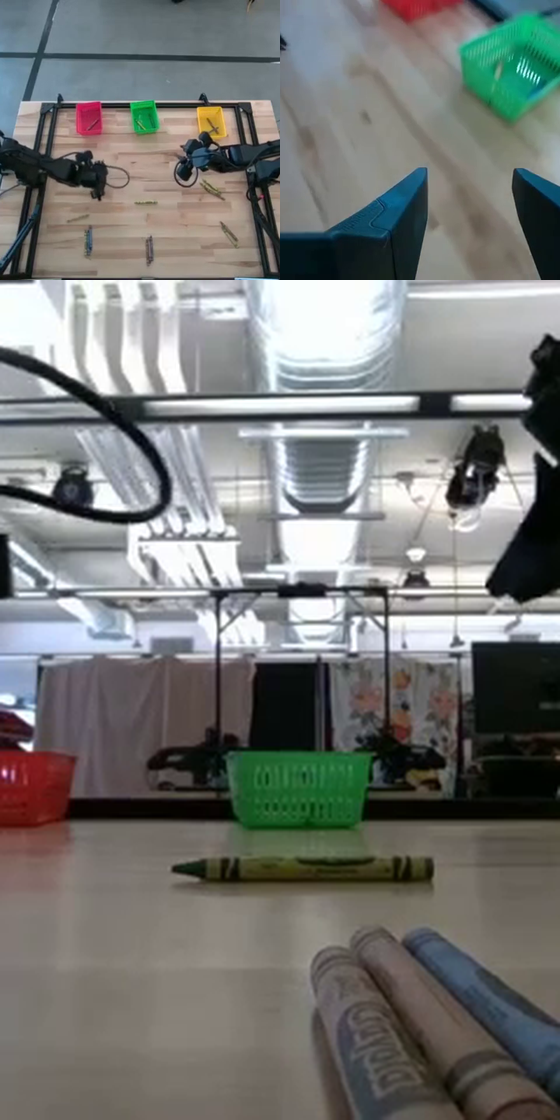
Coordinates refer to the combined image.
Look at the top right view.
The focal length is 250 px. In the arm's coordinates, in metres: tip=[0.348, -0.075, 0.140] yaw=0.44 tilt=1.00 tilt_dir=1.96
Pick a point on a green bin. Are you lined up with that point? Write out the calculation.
Green bin: at (523, 65)
Spot straight below the gripper: (454, 256)
Gap right in the image ~ 0.102 m
Gap up in the image ~ 0.262 m
Image right, in the arm's axes = (cos(yaw), sin(yaw)) = (cos(0.44), sin(0.44)) = (0.905, 0.426)
Image up, in the arm's axes = (-sin(yaw), cos(yaw)) = (-0.426, 0.905)
Move = gap right * image right + gap up * image up = 0.102 * (0.905, 0.426) + 0.262 * (-0.426, 0.905) = (-0.019, 0.281) m
Goal = tip + move = (0.348, -0.075) + (-0.019, 0.281) = (0.329, 0.206) m
Distance to move = sqrt((-0.019)**2 + 0.281**2) = 0.282 m
Lined up (within 0.02 m)? 0.282 >= 0.02, so no
